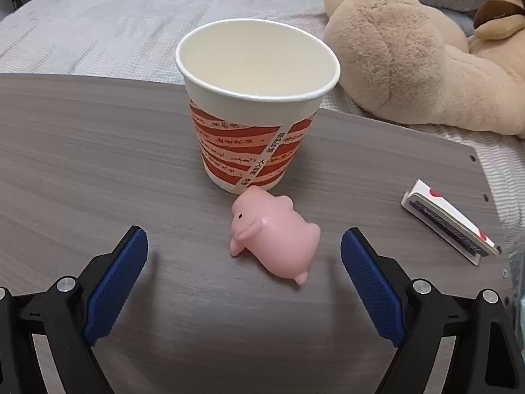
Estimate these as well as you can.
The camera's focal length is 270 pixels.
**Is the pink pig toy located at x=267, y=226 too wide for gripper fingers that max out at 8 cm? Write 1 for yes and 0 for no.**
0

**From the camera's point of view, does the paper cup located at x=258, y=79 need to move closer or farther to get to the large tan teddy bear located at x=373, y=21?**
Farther.

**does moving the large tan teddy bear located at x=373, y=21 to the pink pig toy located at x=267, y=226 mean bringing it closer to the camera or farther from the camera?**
Closer.

